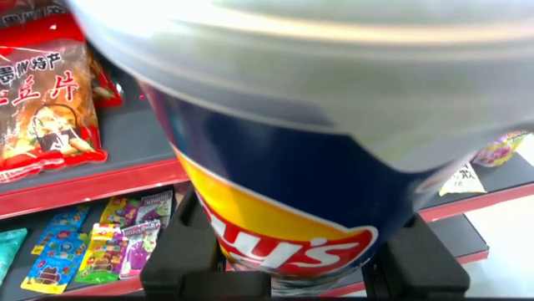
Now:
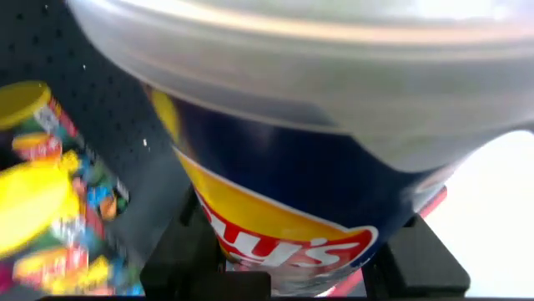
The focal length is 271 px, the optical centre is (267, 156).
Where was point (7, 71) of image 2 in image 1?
out of view
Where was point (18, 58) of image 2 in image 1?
out of view
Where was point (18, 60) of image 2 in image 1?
out of view
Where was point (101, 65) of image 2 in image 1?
out of view
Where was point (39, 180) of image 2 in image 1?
out of view
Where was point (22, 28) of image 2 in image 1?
out of view
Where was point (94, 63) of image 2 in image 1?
out of view
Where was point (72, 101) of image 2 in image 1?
out of view
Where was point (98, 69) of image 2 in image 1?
out of view
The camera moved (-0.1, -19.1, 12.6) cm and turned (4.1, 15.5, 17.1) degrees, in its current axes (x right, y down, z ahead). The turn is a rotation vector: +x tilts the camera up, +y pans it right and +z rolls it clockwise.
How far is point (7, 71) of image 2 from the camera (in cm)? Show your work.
In image 1: out of view, so can't triangulate
Estimated depth ≈ 34.1 cm
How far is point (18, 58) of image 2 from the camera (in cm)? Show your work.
In image 1: out of view, so can't triangulate
Estimated depth ≈ 34.0 cm
